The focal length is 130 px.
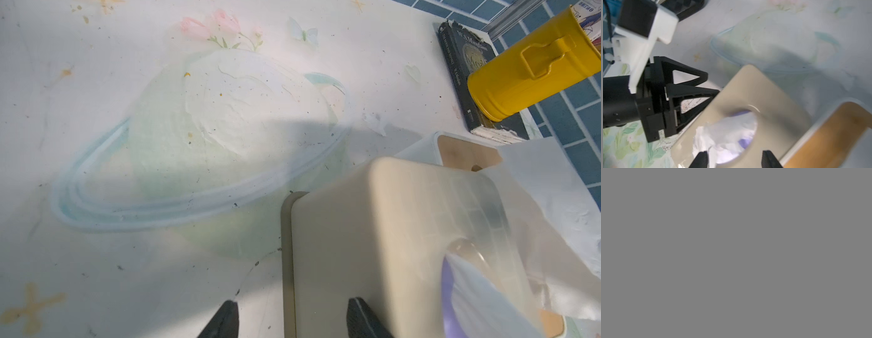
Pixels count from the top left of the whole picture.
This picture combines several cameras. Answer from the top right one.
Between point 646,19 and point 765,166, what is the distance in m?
0.144

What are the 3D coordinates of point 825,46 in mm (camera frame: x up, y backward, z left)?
(69, -260, -170)

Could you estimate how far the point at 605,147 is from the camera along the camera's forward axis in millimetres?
342

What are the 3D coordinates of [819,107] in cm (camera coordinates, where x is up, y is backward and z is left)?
(-3.9, -23.9, -14.6)

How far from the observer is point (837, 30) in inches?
10.30

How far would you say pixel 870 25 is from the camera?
0.249 m

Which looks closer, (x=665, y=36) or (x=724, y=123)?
(x=665, y=36)

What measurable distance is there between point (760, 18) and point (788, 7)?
0.211ft

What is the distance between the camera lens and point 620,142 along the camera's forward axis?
1.094 feet

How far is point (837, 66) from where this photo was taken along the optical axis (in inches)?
9.72

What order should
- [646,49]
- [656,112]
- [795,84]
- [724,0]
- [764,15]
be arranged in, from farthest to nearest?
[724,0], [764,15], [795,84], [656,112], [646,49]

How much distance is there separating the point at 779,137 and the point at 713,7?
34.4 cm

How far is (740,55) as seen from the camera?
30.0cm

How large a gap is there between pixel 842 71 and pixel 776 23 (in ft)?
0.517

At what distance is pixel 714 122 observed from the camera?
17.0cm

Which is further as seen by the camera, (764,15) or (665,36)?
(764,15)

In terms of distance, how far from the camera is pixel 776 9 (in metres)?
0.305
